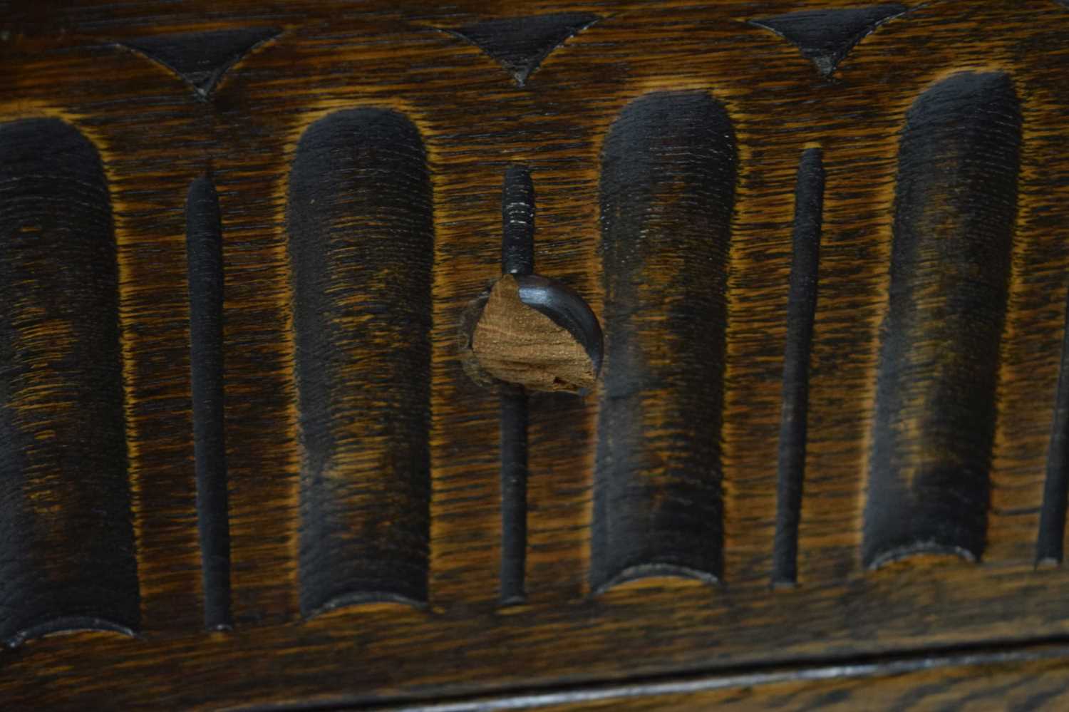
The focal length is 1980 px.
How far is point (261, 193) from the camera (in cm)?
35.3
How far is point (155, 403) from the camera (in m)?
0.362
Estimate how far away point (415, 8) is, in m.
0.345
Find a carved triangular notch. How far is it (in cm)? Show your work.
Position in the image: (524, 38)
Edge pixels: (447, 31), (600, 18)
Apparent size = sqrt((600 - 447)^2 + (31 - 18)^2) = 154 px
Real size ≈ 2.7 cm
Distance from the camera = focal length * real size / apparent size = 1980 * 2.7 / 154 = 34.7 cm
